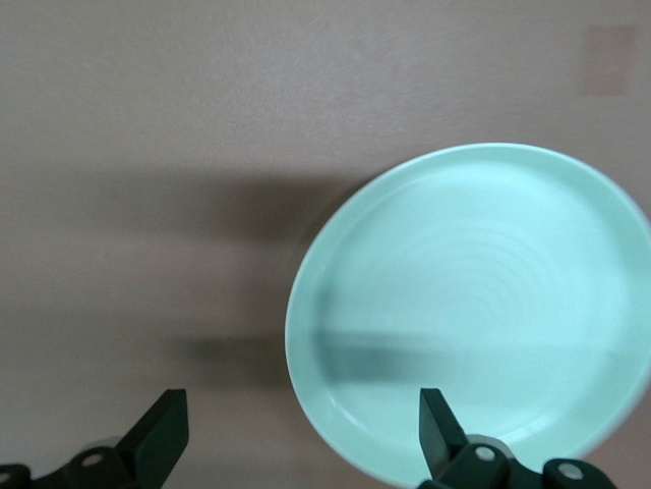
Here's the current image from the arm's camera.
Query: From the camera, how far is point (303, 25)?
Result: Point (303, 25) sits about 16.8 cm away.
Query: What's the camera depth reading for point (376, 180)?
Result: It's roughly 18.2 cm from the lens.
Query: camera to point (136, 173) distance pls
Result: I'd say 18.3 cm.
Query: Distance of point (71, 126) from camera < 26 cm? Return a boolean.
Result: true
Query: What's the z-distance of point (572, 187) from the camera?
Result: About 18.4 cm.
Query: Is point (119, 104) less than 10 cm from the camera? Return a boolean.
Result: false
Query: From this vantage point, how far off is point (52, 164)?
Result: About 18.1 cm from the camera.
